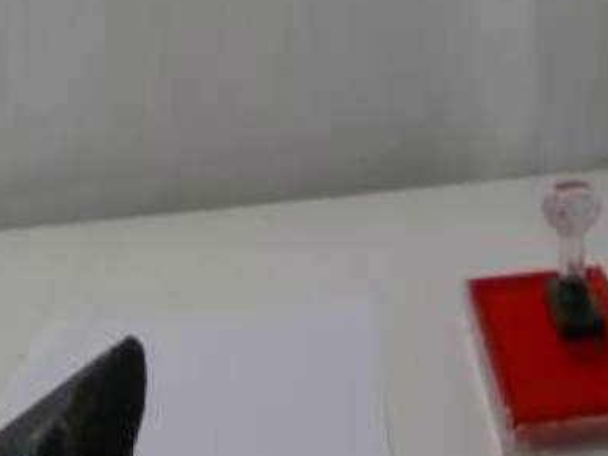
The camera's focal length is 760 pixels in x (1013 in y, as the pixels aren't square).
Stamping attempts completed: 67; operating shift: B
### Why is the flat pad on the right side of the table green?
It is not green; it is red.

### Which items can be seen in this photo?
A stamp, a red pad, white paper and a dark gripper finger.

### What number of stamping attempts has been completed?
67 attempts

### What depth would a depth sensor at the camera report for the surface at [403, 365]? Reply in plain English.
The camera is separated from the surface at [403, 365] by 409 millimetres.

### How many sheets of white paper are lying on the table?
There is one sheet of white paper on the table.

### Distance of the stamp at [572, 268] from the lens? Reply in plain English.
From the viewpoint of this photo, the stamp at [572, 268] is 386 millimetres away.

